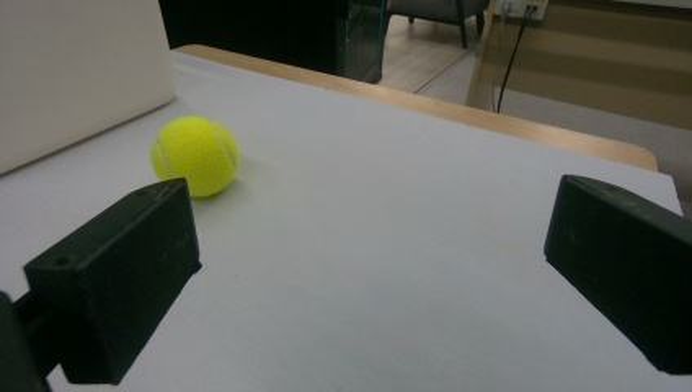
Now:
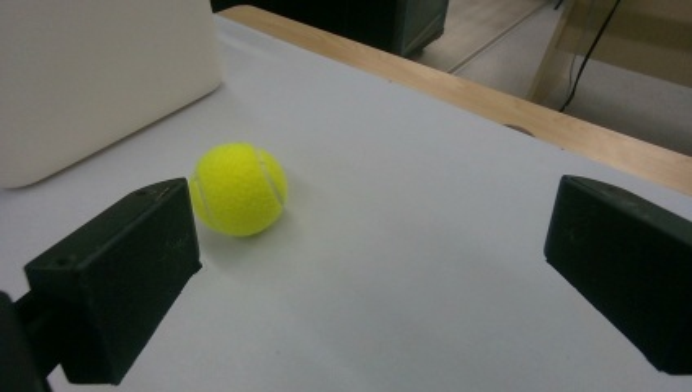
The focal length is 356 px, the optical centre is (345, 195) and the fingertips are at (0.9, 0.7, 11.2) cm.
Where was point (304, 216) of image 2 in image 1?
[256, 185]
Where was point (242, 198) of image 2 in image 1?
[199, 154]
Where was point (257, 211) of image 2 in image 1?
[212, 166]
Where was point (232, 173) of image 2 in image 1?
[190, 133]
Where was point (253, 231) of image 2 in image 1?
[209, 191]
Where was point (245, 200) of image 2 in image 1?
[202, 155]
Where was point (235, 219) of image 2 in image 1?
[194, 172]
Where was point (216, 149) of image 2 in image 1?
[175, 120]
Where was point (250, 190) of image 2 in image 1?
[206, 147]
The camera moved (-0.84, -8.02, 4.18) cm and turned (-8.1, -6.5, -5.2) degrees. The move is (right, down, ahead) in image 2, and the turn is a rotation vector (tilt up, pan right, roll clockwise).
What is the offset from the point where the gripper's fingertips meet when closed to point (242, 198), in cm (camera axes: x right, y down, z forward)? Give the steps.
Match in image 1: (199, 154)
Lens distortion: small
With the camera's turn undone = (199, 154) rotated by (8.1, 6.5, 5.2) degrees = (247, 93)
Disparity in y = 93 - 198 = -105 px
Pixels from centre = 93 - 195 = -102 px
Depth = (focal length * move down - pixels from centre * move ahead) / disparity = (356 * (-8.02) - (-102) * 4.18) / (-105) = (-2855.12 - (-426.36)) / (-105) = -2428.76 / (-105) = 23.1 cm
Right of the camera = (x - centre x) * depth / focal length = (242 - 345) * 23.1 / 356 = -6.7 cm
Down from the camera = (y - centre y) * depth / focal length = (198 - 195) * 23.1 / 356 = 0.2 cm
Offset = (right, down, depth) - fingertips = (-6.7, 0.2, 23.1) - (0.9, 0.7, 11.2) = (-7.6, -0.5, 11.9) cm
Is that point where the fingertips would close? no
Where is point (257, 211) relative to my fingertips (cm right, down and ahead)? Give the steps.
Match in image 1: (212, 166)
Lens distortion: small
With the camera's turn undone = (212, 166) rotated by (8.1, 6.5, 5.2) degrees = (259, 106)
Disparity in y = 106 - 211 = -105 px
Pixels from centre = 106 - 195 = -89 px
Depth = (focal length * move down - pixels from centre * move ahead) / disparity = (356 * (-8.02) - (-89) * 4.18) / (-105) = (-2855.12 - (-372.02)) / (-105) = -2483.1 / (-105) = 23.6 cm
Right of the camera = (x - centre x) * depth / focal length = (257 - 345) * 23.6 / 356 = -5.8 cm
Down from the camera = (y - centre y) * depth / focal length = (211 - 195) * 23.6 / 356 = 1.1 cm
Offset = (right, down, depth) - fingertips = (-5.8, 1.1, 23.6) - (0.9, 0.7, 11.2) = (-6.7, 0.4, 12.4) cm
Is that point where the fingertips would close? no
